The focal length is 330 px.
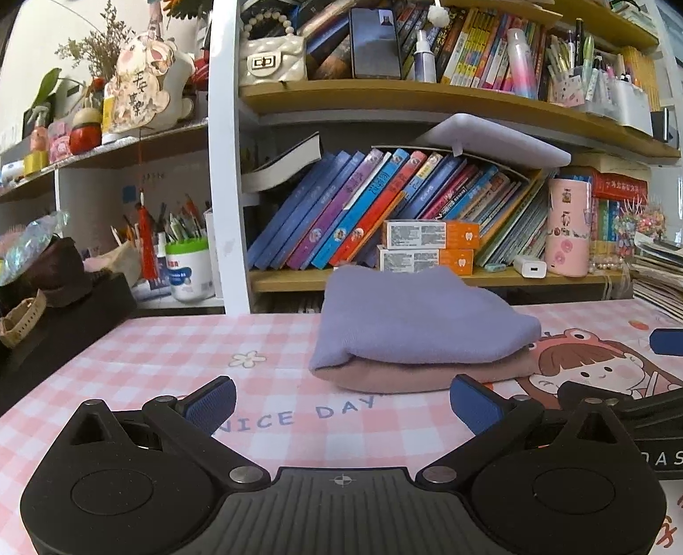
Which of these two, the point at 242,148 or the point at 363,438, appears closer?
the point at 363,438

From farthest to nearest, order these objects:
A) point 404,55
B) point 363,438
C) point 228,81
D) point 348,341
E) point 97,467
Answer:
point 404,55
point 228,81
point 348,341
point 363,438
point 97,467

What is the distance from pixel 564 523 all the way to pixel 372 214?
1.650 feet

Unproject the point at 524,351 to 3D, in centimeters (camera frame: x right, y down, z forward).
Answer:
(16.0, 6.3, 25.2)

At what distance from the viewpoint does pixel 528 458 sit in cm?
5.4

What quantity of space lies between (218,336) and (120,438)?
0.34 meters

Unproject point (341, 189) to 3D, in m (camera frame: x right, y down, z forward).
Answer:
(-0.001, -0.139, 0.511)

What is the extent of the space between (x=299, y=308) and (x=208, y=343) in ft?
0.56

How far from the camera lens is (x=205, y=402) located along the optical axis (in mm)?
102

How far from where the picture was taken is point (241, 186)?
45.8 cm

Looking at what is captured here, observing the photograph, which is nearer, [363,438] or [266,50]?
[363,438]

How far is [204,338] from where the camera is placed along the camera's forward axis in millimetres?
381

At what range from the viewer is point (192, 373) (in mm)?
296

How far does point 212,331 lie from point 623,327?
0.57 m

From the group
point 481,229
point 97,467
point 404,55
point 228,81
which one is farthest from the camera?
point 481,229

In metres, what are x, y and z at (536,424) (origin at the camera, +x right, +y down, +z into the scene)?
(0.053, 0.039, 0.071)

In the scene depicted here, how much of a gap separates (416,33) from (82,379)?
0.67 m

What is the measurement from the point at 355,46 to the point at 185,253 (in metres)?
0.42

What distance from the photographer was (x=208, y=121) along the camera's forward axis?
39.6 cm

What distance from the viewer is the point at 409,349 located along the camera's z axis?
244 mm

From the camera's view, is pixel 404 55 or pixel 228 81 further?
pixel 404 55

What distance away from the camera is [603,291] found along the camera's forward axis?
47.6cm

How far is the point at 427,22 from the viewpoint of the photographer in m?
0.44
